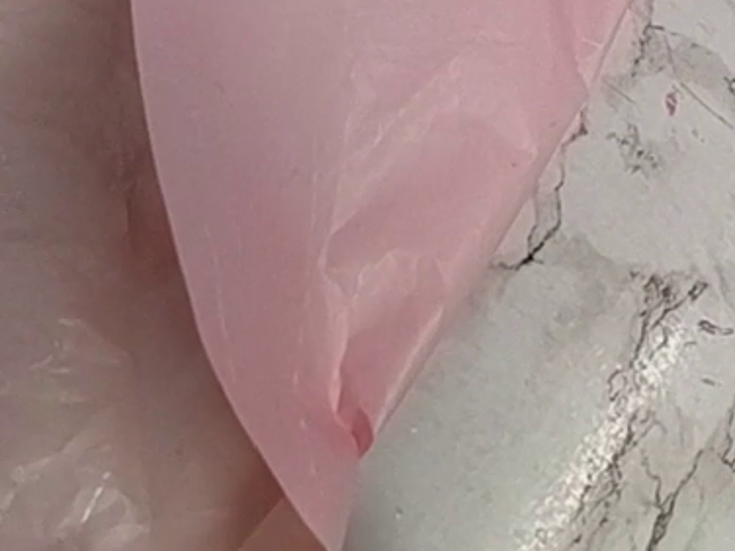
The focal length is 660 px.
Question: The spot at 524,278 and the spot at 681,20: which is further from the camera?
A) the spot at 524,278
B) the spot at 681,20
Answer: B

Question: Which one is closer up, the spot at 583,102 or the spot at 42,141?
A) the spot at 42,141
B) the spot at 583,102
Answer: A

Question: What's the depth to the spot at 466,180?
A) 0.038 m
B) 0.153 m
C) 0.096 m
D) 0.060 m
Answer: B

